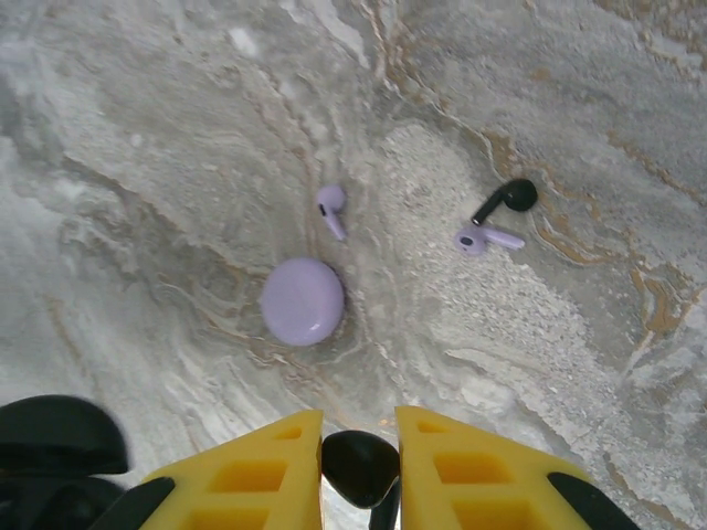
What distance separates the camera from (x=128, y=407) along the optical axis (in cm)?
30.6

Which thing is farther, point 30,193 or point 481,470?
point 30,193

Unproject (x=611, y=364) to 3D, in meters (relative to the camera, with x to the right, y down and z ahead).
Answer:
(0.113, 0.044, 0.189)

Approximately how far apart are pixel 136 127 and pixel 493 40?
0.266 meters

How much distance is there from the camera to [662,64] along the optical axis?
19.2 centimetres

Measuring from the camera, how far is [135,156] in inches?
12.98

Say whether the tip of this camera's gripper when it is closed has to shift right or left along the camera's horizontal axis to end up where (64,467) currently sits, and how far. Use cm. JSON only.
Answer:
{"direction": "left", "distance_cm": 8.3}

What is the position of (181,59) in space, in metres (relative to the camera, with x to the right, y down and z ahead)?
(-0.130, -0.153, 0.320)

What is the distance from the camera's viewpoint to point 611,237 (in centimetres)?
19.4

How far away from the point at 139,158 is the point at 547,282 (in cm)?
29.8

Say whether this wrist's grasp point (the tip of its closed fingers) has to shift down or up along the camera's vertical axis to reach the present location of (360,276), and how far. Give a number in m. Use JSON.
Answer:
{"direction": "up", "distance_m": 0.029}

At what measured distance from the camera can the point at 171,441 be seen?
11.30 inches

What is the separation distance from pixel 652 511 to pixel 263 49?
0.329 meters

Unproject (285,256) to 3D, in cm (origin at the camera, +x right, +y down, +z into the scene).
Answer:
(-4.3, -0.5, 26.5)

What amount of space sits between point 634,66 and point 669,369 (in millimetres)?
136

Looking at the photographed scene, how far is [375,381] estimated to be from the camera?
23.3 centimetres

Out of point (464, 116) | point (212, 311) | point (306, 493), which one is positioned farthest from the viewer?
point (212, 311)

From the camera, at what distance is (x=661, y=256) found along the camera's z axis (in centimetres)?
18.5

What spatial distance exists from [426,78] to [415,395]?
0.172 m

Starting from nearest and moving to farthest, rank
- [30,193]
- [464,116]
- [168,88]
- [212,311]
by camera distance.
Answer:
[464,116] → [212,311] → [168,88] → [30,193]

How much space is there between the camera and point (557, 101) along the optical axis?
20.9cm

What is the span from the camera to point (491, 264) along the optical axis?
0.215 meters

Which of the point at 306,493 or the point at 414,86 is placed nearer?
the point at 306,493

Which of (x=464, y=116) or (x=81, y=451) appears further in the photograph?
(x=464, y=116)

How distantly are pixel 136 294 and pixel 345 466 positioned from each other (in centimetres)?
27.8

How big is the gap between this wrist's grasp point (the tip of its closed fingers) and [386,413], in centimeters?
14.3

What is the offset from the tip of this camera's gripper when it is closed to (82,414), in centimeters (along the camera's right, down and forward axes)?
(-7.7, 0.6, 2.5)
